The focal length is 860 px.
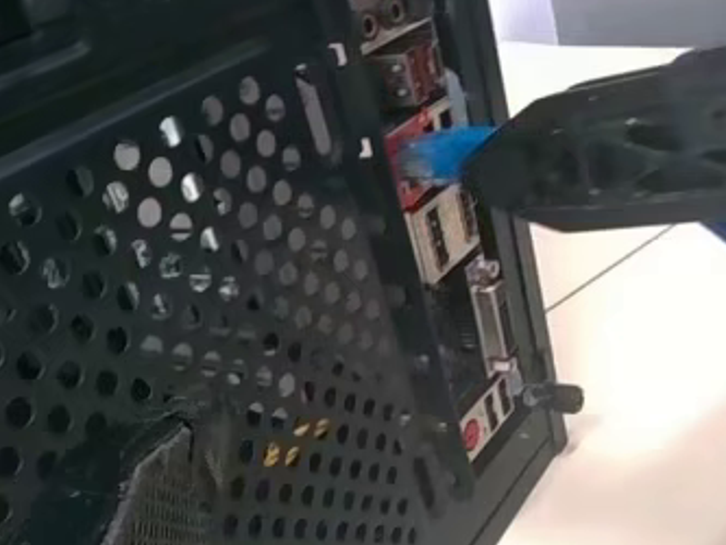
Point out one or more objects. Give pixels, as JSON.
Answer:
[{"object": "mesh vent grille", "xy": [155, 365]}]

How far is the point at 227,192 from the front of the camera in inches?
6.54

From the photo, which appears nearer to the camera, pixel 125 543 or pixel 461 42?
pixel 125 543

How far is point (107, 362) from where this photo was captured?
5.72 inches

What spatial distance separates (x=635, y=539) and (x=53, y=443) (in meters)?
0.17

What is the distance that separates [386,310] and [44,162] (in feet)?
0.31

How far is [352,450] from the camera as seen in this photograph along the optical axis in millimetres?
198

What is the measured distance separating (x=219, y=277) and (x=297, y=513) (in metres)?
0.06

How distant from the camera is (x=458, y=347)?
23.7 centimetres

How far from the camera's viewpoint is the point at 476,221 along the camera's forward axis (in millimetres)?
242

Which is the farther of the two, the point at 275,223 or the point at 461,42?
the point at 461,42

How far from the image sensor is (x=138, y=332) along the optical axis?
150 mm

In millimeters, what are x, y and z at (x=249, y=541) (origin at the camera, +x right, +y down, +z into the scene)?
(-23, 55, 172)

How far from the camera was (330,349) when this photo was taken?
0.19m

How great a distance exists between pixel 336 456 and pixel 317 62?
0.09 m

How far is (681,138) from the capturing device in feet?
0.47

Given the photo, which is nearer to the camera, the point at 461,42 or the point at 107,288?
the point at 107,288

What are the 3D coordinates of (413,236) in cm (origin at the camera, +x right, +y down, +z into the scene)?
(1.3, -0.9, 21.6)
